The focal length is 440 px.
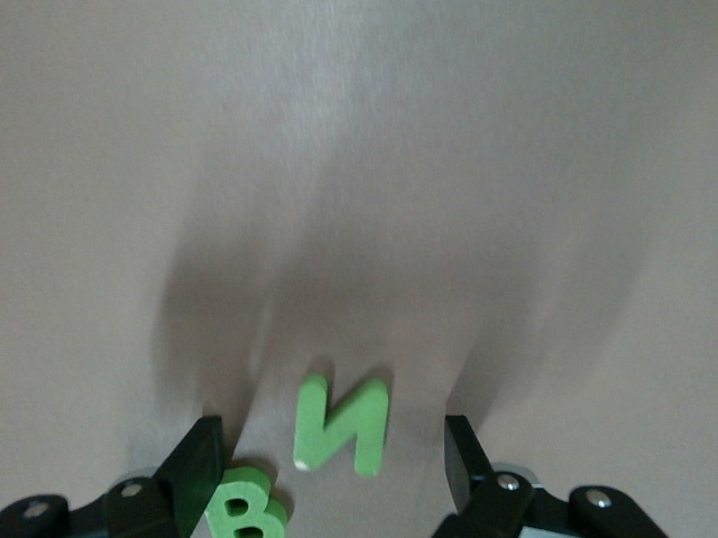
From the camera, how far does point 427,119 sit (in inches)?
5.23

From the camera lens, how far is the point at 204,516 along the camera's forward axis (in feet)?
0.509

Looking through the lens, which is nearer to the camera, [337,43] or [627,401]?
[337,43]

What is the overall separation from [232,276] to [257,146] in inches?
1.64

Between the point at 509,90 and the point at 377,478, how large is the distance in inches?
5.41

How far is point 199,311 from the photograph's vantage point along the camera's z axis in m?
0.142

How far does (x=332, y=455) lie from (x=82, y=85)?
0.143m

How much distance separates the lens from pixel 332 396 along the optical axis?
0.149 meters

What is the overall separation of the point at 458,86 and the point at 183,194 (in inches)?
3.58

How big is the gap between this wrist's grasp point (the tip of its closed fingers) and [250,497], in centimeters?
3.6

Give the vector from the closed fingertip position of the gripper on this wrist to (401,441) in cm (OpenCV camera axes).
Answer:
(2.5, 0.0, -1.1)

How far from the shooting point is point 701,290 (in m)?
0.145

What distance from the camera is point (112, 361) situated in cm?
14.4

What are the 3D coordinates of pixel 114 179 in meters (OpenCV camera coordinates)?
(-0.076, -0.028, 0.133)

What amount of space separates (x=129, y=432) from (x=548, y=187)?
162 millimetres

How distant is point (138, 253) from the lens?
13.8 centimetres

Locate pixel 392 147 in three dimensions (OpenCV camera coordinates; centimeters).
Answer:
(0.9, -3.8, 13.4)

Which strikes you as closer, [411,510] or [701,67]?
[701,67]

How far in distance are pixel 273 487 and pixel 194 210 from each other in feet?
0.330

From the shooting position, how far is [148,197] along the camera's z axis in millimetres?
135

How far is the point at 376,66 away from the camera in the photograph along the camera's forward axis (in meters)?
0.130

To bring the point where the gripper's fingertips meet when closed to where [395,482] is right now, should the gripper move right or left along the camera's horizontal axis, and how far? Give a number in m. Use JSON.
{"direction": "right", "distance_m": 0.023}

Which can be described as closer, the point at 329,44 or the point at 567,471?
the point at 329,44

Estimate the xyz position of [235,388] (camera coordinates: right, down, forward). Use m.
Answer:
(-0.043, 0.040, 0.147)

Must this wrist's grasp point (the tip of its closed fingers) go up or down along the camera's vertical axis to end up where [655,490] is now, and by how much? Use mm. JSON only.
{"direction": "down", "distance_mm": 22}
